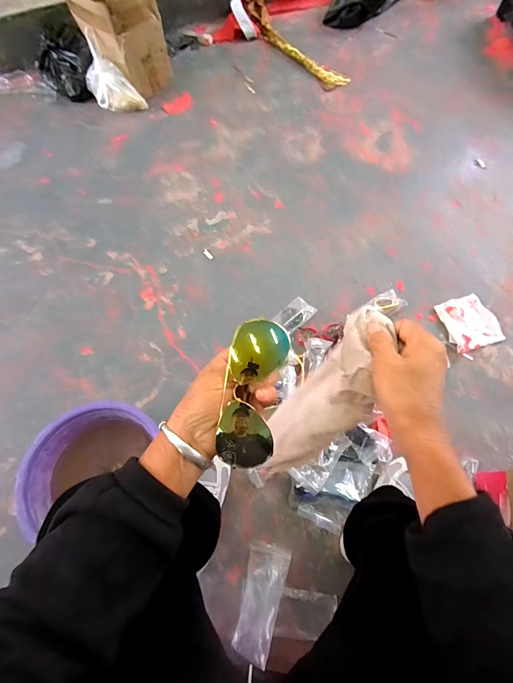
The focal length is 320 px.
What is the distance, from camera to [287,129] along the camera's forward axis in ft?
4.016

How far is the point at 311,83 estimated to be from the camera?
1.322 metres

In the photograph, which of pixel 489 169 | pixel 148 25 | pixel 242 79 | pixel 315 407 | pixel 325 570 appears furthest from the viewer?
pixel 242 79

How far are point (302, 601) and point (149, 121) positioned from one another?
1582 mm

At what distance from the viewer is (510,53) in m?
1.290

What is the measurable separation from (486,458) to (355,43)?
1.767 m

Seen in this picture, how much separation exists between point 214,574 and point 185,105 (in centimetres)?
155.2

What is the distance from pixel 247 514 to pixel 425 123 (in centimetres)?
144.2

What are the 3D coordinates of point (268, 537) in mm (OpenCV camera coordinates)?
(26, 419, 694)

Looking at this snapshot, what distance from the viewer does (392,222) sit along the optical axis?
1.010 metres

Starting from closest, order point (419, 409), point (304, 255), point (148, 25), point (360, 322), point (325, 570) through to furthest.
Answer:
1. point (419, 409)
2. point (360, 322)
3. point (325, 570)
4. point (304, 255)
5. point (148, 25)

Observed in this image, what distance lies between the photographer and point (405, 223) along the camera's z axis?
39.46 inches

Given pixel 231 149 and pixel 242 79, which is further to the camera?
pixel 242 79

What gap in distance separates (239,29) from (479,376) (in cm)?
177.8

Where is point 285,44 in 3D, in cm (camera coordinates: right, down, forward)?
(12.8, -129.8, 141.4)

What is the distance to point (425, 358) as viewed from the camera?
0.907 ft

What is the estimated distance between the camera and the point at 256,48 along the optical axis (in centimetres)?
144.7

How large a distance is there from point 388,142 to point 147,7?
39.29 inches

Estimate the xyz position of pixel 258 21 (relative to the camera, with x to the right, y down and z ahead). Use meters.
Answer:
(0.009, -1.481, 1.498)

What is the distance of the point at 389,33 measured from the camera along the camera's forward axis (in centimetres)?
149.1

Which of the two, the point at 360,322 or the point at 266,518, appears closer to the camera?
the point at 360,322

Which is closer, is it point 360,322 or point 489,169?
point 360,322

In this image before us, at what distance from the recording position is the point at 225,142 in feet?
3.857
